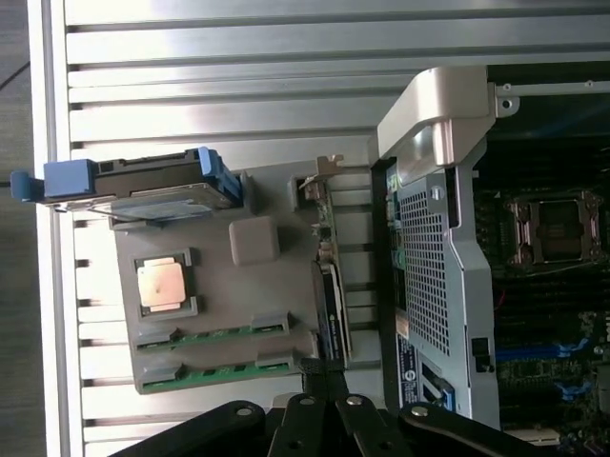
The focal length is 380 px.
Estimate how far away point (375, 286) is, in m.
0.382
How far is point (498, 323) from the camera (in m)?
0.363
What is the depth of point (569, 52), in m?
0.398
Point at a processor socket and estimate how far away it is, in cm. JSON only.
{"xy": [556, 224], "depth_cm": 36.4}
